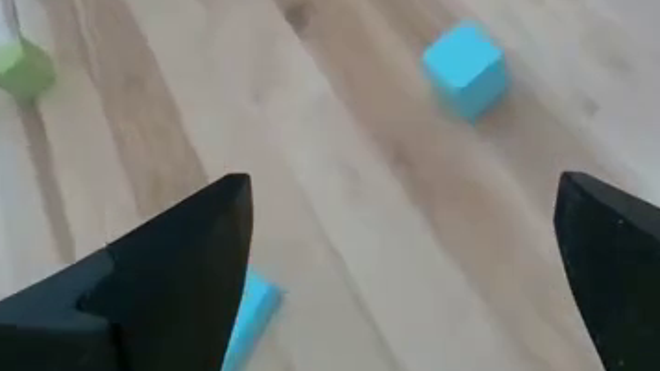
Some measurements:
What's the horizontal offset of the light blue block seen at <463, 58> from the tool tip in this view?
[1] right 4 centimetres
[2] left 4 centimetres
1
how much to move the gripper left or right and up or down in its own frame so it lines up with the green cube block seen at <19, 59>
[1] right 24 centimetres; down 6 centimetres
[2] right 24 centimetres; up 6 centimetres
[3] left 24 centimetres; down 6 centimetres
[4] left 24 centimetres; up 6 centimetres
3
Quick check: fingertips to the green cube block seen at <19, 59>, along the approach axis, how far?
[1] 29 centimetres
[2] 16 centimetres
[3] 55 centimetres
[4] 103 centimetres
1
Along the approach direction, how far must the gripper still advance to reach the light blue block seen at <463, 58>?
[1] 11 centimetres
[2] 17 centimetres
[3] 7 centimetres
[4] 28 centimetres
2
